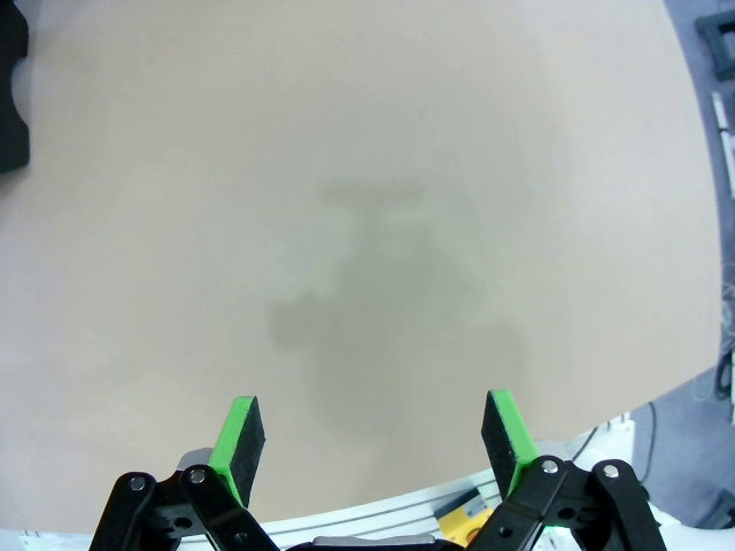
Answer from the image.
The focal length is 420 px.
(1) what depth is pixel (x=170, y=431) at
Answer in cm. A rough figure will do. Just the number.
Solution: 33
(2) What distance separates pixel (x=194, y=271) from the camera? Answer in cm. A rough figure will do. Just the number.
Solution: 32
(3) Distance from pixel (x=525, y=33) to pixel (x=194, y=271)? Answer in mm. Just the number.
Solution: 371
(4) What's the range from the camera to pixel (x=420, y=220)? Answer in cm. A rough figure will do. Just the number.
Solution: 34
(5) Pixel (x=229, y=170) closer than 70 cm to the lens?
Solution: yes
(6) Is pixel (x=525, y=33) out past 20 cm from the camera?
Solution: yes
